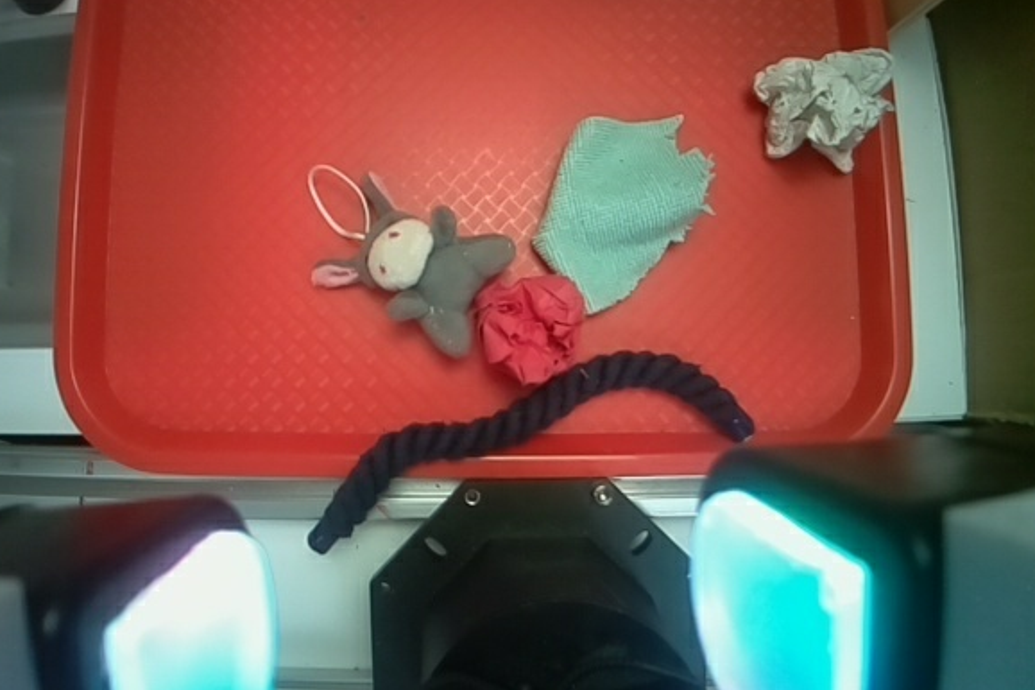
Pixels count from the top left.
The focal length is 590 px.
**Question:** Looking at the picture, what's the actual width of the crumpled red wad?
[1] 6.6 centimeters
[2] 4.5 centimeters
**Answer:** 2

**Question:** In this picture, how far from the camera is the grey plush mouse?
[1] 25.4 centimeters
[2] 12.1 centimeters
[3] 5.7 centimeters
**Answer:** 1

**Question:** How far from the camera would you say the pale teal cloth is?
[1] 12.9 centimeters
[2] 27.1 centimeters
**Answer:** 2

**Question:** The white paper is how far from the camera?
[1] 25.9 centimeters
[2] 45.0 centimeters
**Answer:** 1

